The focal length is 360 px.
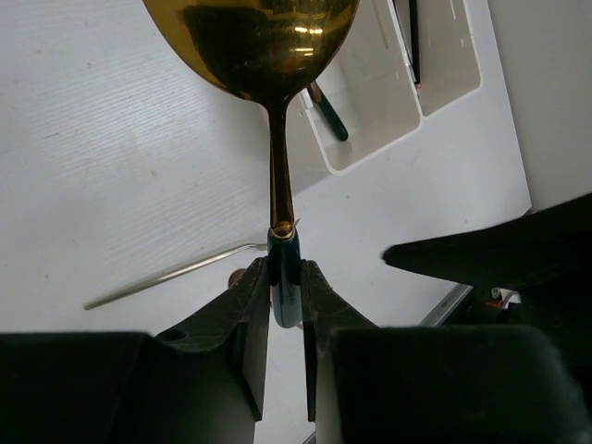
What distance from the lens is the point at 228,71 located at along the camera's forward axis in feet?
0.387

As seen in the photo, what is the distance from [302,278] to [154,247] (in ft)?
0.832

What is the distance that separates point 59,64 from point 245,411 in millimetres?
325

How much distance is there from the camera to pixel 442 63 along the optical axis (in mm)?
481

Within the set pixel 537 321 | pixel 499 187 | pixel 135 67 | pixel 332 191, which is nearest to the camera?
pixel 537 321

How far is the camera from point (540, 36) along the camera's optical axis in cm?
59.4

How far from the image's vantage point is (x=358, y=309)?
1.580ft

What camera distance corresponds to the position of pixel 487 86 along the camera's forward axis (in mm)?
625

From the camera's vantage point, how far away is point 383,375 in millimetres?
32

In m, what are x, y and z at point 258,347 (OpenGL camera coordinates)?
(-0.011, -0.034, -0.102)

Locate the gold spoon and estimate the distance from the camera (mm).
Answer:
(252, 42), 113 mm

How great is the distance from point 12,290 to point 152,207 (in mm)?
123

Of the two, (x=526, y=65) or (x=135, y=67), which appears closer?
(x=135, y=67)

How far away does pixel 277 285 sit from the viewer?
0.470 feet

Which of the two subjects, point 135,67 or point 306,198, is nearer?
point 135,67

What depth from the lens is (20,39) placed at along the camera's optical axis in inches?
10.79

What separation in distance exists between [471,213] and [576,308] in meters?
0.506

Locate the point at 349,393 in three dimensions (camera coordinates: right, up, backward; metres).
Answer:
(0.004, -0.015, -0.032)
